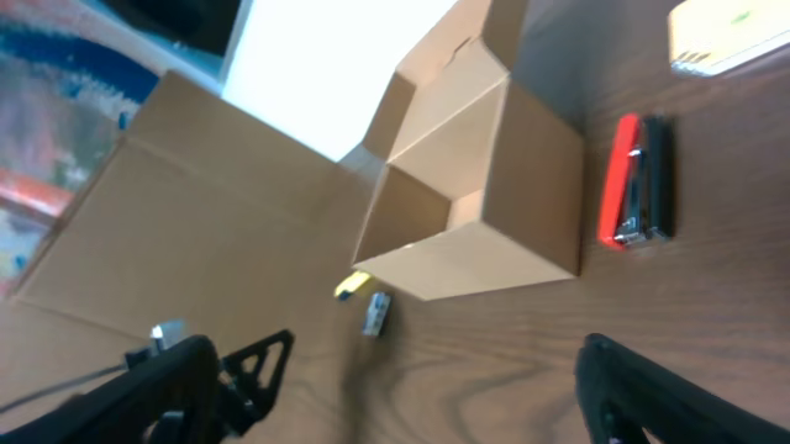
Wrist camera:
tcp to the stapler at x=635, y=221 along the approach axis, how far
0.167 m

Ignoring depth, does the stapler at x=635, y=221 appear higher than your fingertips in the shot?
yes

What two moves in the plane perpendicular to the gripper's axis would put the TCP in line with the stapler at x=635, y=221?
right: 0.159 m, down: 0.038 m

